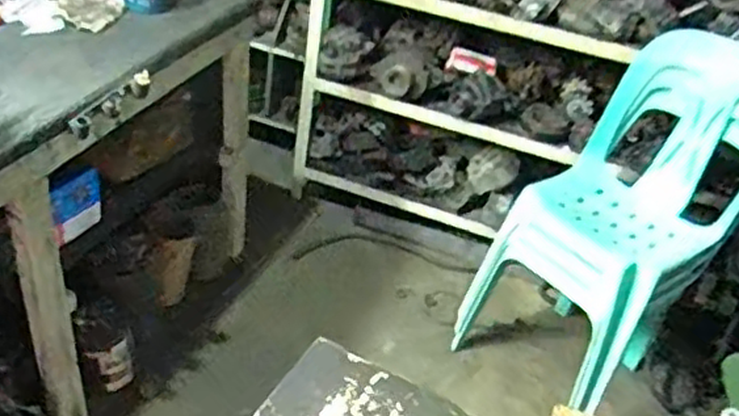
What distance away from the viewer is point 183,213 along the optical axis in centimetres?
195.1

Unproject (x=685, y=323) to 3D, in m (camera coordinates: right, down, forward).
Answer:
(0.923, 0.341, 2.260)

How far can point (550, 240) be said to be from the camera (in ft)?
6.108

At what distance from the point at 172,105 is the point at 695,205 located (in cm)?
133.5

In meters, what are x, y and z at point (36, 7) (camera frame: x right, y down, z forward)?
(-0.706, -0.425, 1.566)

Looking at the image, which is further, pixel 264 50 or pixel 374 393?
pixel 264 50

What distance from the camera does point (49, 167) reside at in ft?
4.139

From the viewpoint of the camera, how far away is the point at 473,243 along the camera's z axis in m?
2.602

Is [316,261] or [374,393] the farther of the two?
[316,261]

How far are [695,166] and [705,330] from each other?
0.537 meters

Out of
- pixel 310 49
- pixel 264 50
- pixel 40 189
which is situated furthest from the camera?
pixel 264 50

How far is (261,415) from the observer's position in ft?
4.015

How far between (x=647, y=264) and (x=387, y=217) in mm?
1070

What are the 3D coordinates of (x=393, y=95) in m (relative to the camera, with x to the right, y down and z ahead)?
(0.071, -0.352, 2.386)

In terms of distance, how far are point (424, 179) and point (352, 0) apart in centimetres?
63.1

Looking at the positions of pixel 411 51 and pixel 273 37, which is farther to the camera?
pixel 273 37

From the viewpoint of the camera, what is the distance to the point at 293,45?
2845 millimetres

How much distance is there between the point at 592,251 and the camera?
5.829 feet

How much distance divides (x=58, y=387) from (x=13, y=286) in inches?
9.40

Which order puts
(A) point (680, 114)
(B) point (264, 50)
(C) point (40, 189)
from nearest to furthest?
(C) point (40, 189) < (A) point (680, 114) < (B) point (264, 50)

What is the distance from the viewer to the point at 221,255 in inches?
84.72

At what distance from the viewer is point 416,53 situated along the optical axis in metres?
2.408

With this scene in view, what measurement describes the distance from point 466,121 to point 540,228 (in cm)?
60.9
